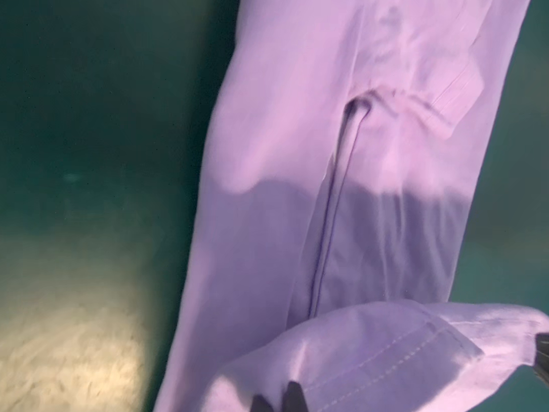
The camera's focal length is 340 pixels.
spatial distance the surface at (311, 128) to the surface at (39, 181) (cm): 10.6
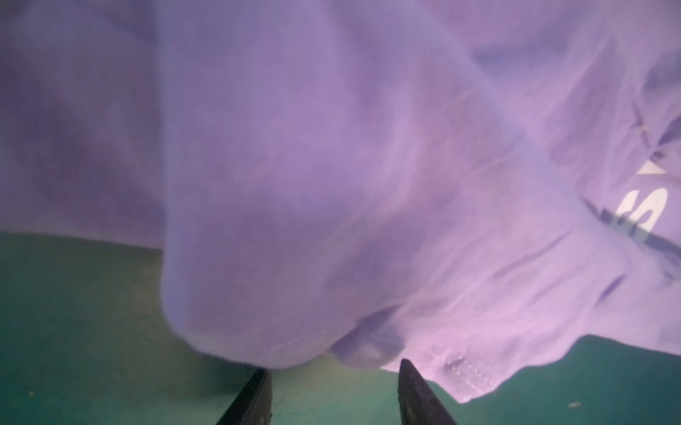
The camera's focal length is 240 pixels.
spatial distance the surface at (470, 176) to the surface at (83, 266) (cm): 11.9
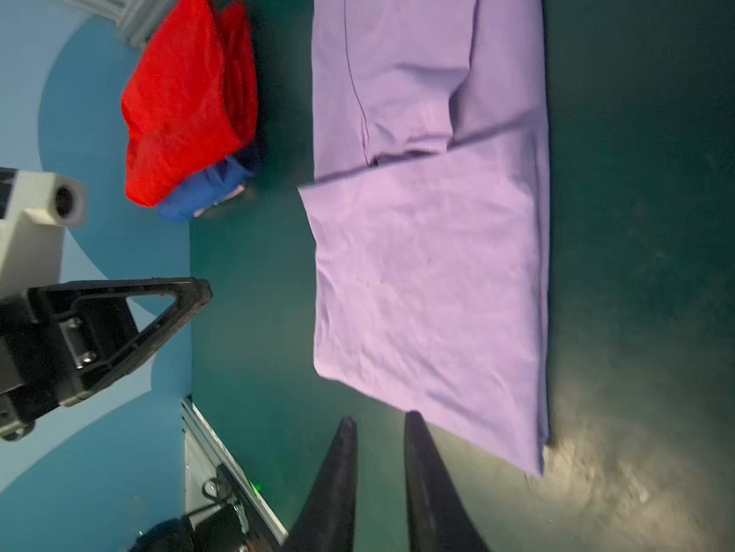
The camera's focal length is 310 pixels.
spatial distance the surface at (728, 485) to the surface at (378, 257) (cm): 21.8
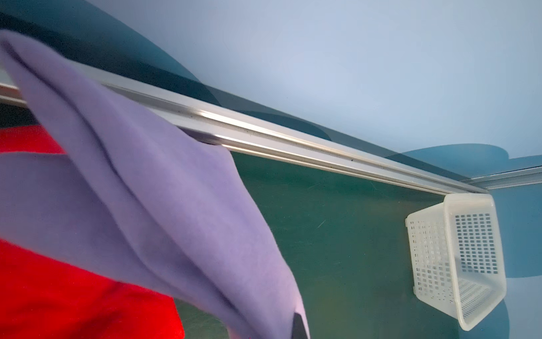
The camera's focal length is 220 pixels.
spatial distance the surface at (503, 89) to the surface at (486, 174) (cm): 47.4
